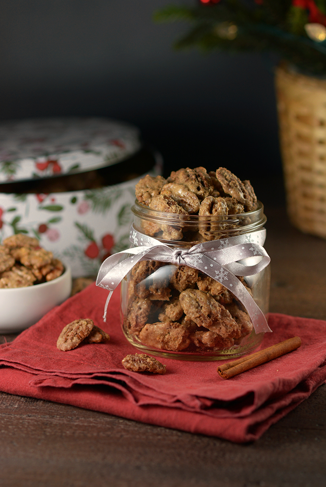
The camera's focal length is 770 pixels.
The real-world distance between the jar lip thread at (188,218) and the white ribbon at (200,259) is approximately 1 inch.
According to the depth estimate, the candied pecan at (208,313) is 19 inches from the camera.
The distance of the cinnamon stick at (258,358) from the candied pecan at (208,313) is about 2 inches.
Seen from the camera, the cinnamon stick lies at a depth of 19 inches.
